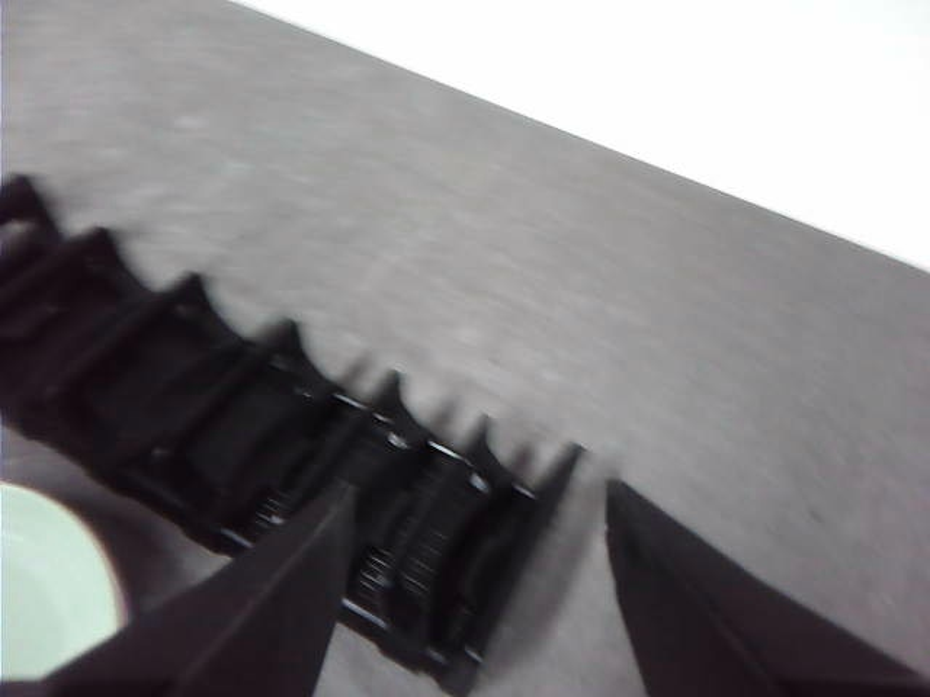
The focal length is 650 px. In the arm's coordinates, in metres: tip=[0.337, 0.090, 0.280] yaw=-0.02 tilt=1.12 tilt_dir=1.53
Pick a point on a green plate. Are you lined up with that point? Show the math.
Green plate: at (51, 583)
Going straight down, the gripper lands: below the picture
Gap right in the picture ≈ -0.206 m
Gap up in the picture ≈ 0.078 m
Picture right, in the arm's axes = (cos(yaw), sin(yaw)) = (cos(-0.02), sin(-0.02)) = (1.000, -0.020)
Picture up, in the arm's axes = (-sin(yaw), cos(yaw)) = (0.020, 1.000)
Move = gap right × picture right + gap up × picture up = -0.206 × (1.000, -0.020) + 0.078 × (0.020, 1.000) = (-0.204, 0.082) m
Goal = tip + move = (0.337, 0.090) + (-0.204, 0.082) = (0.133, 0.172) m
Distance to move = √((-0.204)² + 0.082²) = 0.220 m
Lined up (within 0.02 m)? 0.220 ≥ 0.02, so no
